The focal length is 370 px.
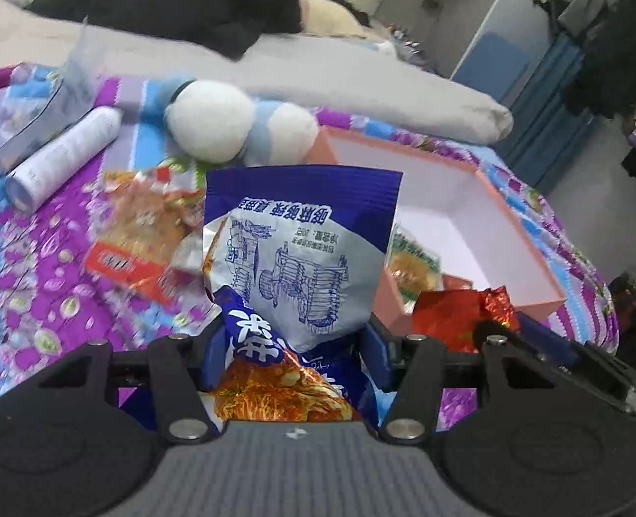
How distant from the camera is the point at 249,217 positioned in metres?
0.136

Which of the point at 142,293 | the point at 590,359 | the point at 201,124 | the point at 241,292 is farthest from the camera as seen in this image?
the point at 201,124

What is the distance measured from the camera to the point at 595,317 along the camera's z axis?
737 mm

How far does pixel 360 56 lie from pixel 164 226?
0.860m

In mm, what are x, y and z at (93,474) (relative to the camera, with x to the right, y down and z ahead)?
(-35, 35, 42)

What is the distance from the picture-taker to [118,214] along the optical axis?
397mm

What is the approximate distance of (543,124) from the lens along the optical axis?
6.951 ft

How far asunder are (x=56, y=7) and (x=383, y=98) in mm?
814

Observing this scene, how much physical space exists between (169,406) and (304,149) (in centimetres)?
49.7

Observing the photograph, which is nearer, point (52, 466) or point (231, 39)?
point (52, 466)

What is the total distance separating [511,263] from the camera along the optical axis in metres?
0.570

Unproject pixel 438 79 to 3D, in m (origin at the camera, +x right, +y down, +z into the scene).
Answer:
(0.440, -0.628, 1.149)

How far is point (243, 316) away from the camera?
12.7cm

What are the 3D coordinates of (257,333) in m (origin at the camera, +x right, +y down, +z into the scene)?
(-0.020, 0.025, 0.121)

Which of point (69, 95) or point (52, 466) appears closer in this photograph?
point (52, 466)

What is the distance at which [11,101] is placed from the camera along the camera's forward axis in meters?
0.370

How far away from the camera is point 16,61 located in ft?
1.333

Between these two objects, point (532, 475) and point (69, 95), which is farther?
point (69, 95)

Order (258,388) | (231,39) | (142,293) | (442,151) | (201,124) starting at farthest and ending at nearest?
(442,151)
(231,39)
(201,124)
(142,293)
(258,388)

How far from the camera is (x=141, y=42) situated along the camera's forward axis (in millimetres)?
593

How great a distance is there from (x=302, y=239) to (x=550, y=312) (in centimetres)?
51.0

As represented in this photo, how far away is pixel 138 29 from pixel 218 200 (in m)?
0.728

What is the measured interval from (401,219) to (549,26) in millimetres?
2312
